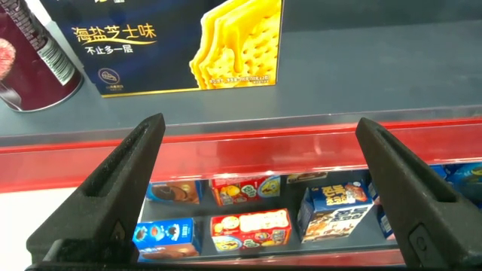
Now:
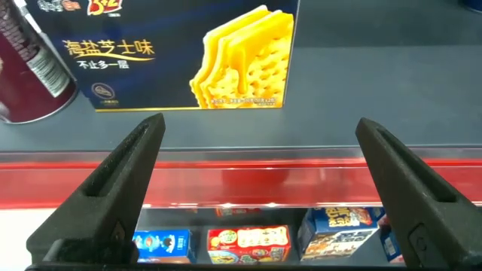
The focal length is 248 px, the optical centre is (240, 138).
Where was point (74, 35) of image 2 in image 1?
[82, 21]
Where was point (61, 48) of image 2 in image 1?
[70, 35]
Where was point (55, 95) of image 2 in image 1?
[63, 83]
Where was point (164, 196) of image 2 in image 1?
[171, 170]
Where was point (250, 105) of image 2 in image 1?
[246, 84]
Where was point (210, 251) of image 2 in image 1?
[214, 237]
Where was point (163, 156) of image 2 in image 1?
[168, 132]
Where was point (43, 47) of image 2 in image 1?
[49, 38]
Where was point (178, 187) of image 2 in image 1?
[184, 161]
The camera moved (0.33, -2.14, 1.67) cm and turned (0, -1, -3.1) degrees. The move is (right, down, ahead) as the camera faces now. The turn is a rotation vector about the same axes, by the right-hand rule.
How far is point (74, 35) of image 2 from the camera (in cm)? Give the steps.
In image 1: (82, 21)
Lens distortion: small
Without the rotation = (82, 21) rotated by (0, 1, 3.1) degrees = (94, 14)
Shift in y = 14 − 35 = -21 px
Pixels from centre = 14 − 138 = -124 px
Depth = (focal length × move down − pixels from centre × move ahead) / shift = (248 × (-2.14) − (-124) × 1.67) / (-21) = (-530.72 − (-207.08)) / (-21) = -323.64 / (-21) = 15.4 cm
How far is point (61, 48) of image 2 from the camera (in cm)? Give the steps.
In image 1: (70, 35)
Lens distortion: small
Without the rotation = (70, 35) rotated by (0, 1, 3.1) degrees = (82, 27)
Shift in x = 82 − 61 = 21 px
Pixels from centre = 82 − 240 = -158 px
Depth = (focal length × move right − pixels from centre × move ahead) / shift = (248 × 0.33 − (-158) × 1.67) / 21 = (81.84 − (-263.86)) / 21 = 345.7 / 21 = 16.5 cm
